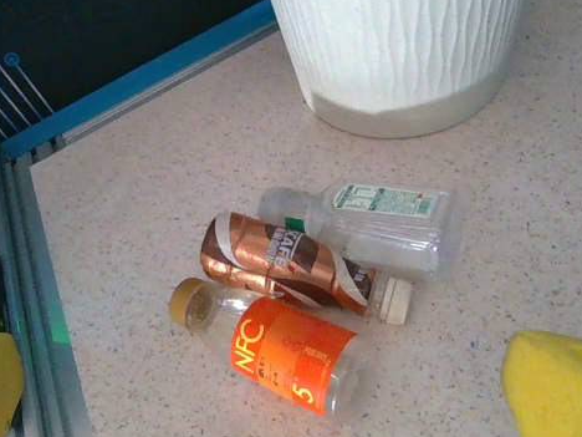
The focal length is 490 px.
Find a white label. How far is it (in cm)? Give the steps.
Position in the image: (388, 201)
Edge pixels: (336, 195), (434, 205)
Size in pixels = sqrt((434 - 336)^2 + (205 - 195)^2) = 99 px
Actual size ≈ 7.5 cm
Distance = focal length * actual size / size in pixels = 490 * 7.5 / 99 = 37.1 cm
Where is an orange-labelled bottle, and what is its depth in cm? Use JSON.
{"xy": [291, 356], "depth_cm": 31.5}
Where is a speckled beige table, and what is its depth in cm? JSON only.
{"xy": [550, 184], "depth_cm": 40.9}
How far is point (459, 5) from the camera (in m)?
0.364
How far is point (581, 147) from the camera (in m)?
0.423
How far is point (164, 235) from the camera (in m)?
0.486
